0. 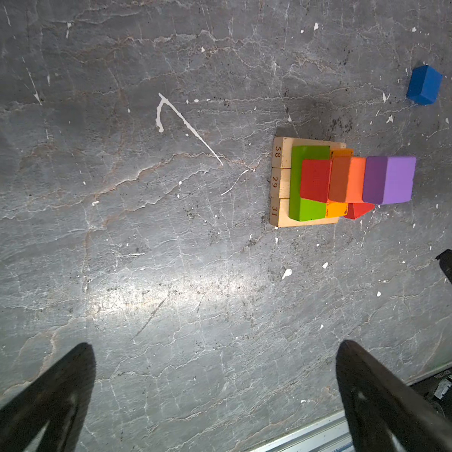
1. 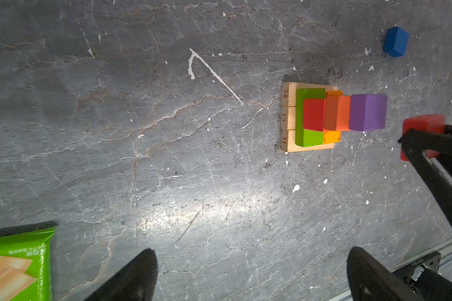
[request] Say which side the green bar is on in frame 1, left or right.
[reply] right
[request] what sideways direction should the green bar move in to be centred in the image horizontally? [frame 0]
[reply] left
